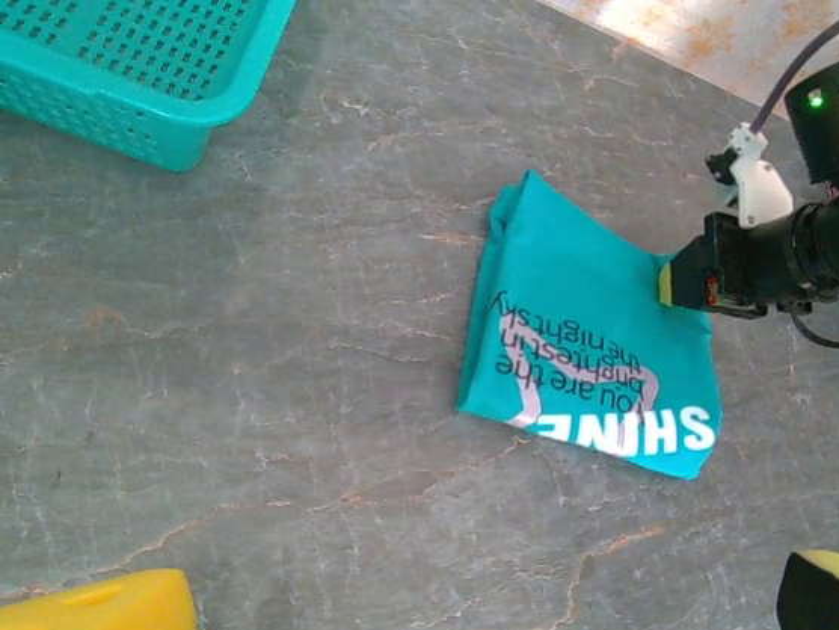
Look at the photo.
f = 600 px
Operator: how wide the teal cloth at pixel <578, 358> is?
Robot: About 8in.
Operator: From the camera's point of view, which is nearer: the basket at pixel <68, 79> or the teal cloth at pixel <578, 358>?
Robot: I'd say the basket.
